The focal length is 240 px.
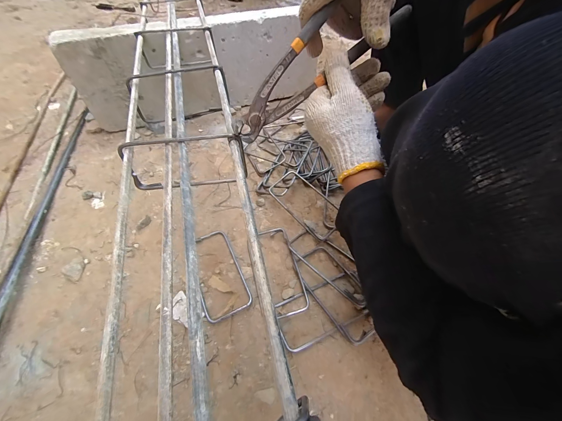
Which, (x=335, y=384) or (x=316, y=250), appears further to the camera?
(x=316, y=250)

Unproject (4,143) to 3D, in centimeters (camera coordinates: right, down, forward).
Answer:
(-65.7, -16.0, 57.1)

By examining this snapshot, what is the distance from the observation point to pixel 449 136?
10.1cm

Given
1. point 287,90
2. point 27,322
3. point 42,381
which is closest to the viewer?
point 42,381

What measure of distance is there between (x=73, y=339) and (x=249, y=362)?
23.8 cm

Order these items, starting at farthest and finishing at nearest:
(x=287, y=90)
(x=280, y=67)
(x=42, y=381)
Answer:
(x=287, y=90)
(x=42, y=381)
(x=280, y=67)

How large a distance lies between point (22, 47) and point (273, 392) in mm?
1425

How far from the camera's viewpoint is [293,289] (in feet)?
1.22

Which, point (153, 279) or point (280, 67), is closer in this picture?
point (280, 67)

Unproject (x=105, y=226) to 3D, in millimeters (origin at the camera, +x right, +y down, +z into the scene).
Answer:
(-319, 29, 436)

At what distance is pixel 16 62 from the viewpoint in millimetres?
830

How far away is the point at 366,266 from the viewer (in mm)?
232

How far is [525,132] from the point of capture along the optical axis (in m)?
0.08

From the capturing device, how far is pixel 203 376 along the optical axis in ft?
0.49

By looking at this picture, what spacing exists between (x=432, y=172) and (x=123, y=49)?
651 millimetres

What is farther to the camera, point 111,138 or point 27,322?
point 111,138

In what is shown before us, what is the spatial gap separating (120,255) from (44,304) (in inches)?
10.85

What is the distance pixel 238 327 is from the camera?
340 millimetres

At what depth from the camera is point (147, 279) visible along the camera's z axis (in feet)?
1.24

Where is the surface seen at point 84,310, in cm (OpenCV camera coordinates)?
(-28.3, 14.5, 34.7)

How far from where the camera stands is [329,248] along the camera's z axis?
423 millimetres

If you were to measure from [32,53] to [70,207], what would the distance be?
2.878 ft

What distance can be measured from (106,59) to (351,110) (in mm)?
566
